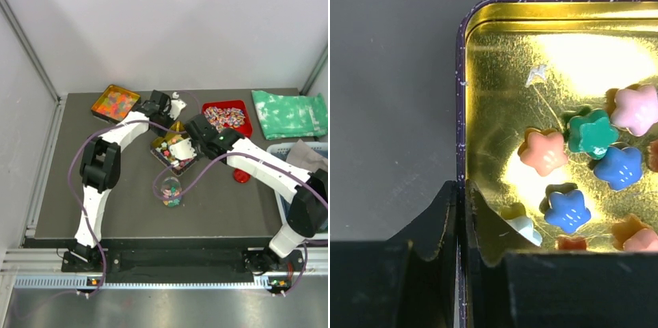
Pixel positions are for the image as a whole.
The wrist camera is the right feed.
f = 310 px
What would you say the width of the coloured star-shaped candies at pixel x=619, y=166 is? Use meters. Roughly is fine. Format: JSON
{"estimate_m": 0.02}
